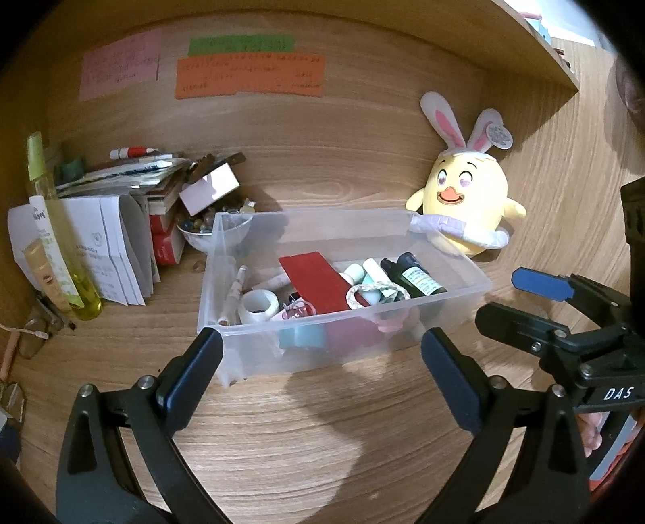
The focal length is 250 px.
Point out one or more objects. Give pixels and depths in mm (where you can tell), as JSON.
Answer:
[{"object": "red card", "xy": [312, 279], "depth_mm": 255}, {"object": "tape roll", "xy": [260, 306], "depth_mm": 228}, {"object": "clear plastic bin", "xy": [448, 299]}, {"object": "braided ring", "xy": [377, 290]}, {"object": "yellow spray bottle", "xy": [60, 250]}]

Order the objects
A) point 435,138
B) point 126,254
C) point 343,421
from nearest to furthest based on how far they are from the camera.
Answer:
point 343,421, point 126,254, point 435,138

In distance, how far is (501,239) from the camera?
29.4cm

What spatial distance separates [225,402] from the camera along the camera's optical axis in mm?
165

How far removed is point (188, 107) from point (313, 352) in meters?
0.342

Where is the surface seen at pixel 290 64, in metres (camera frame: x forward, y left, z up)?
(0.262, 0.045, 0.271)

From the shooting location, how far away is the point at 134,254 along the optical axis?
0.201 meters

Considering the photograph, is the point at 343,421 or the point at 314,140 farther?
the point at 314,140

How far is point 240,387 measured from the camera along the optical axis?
0.178 m

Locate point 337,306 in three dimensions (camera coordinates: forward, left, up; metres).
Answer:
(0.223, -0.014, -0.042)

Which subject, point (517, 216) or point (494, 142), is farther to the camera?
point (494, 142)

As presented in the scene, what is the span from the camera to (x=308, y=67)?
0.886 ft

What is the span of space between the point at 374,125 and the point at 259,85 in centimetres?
18.8

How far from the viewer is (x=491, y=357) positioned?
0.216m

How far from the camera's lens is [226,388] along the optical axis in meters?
0.175

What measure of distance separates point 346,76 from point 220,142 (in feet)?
0.681

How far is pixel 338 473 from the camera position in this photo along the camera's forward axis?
0.127 metres

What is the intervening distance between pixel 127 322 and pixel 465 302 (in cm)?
35.3
